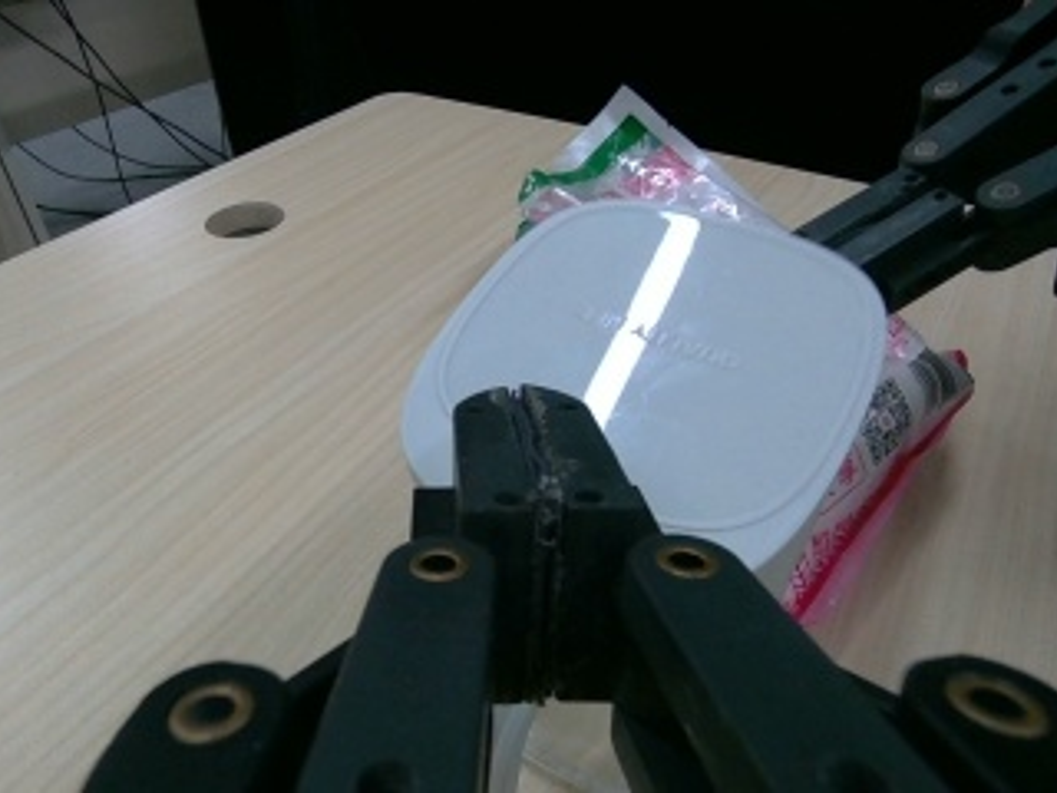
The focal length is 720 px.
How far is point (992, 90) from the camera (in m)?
0.171
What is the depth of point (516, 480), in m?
0.085
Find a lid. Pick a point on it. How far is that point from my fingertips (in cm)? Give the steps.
Where the fingertips would meet: pixel (521, 444), depth ~ 11.4 cm
Lid: pixel (685, 318), depth ~ 13.4 cm
Ahead = object depth - fingertip depth = 13.4 - 11.4 = 2.0 cm
Right of the fingertips ~ 3.2 cm
Down from the fingertips ~ -2.2 cm
Distance = sqrt(ahead**2 + right**2 + down**2) = sqrt(2.0**2 + 3.2**2 + (-2.2)**2) = 4.4 cm
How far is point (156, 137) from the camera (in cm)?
172.9
